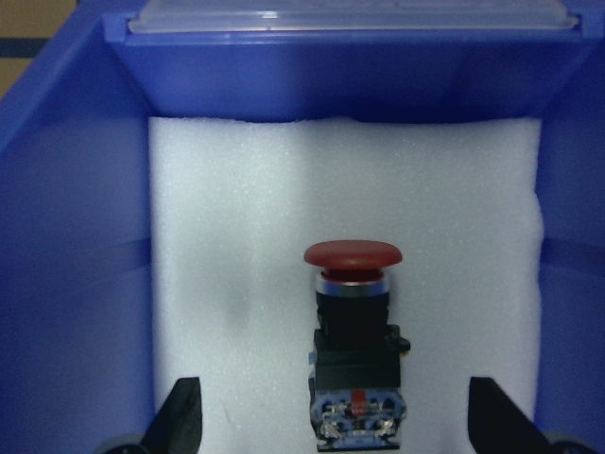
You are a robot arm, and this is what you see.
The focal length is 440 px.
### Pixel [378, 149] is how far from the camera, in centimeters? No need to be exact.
19 centimeters.

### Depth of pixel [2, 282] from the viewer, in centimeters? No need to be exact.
11 centimeters.

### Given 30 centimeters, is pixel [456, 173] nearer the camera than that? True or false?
True.

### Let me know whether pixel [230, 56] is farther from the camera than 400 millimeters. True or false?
False.

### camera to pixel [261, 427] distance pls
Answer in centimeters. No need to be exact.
20 centimeters.

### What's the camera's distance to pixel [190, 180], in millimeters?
195 millimeters.

